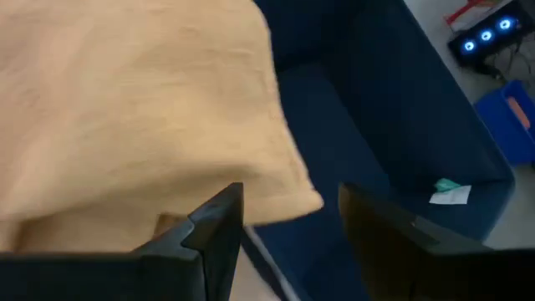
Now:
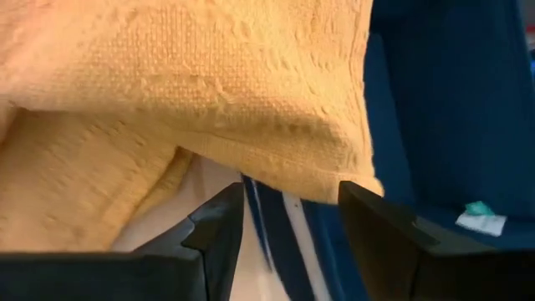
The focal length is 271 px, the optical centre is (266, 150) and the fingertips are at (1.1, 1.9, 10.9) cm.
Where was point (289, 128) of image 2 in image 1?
[218, 177]
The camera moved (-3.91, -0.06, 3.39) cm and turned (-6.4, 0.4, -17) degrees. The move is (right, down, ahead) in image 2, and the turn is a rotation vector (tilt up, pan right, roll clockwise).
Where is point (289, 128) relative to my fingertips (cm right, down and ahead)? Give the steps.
In image 1: (218, 177)
Lens distortion: small
Corrected for the turn = (218, 177) rotated by (6.4, -0.4, 17) degrees = (215, 132)
Disparity in x = 215 - 289 = -74 px
Pixels from centre = 215 - 266 = -51 px
Depth = (focal length · move right - pixels from centre · move ahead) / disparity = (271 · (-3.91) - (-51) · 3.39) / (-74) = (-1059.61 - (-172.89)) / (-74) = -886.72 / (-74) = 12.0 cm
Right of the camera = (x - centre x) · depth / focal length = (289 - 266) · 12.0 / 271 = 1.0 cm
Down from the camera = (y - centre y) · depth / focal length = (128 - 150) · 12.0 / 271 = -1.0 cm
From the fingertips = (right, down, depth) - fingertips = (1.0, -1.0, 12.0) - (1.1, 1.9, 10.9) = (-0.1, -2.9, 1.1) cm
Would closing now pinch that exact spot? no
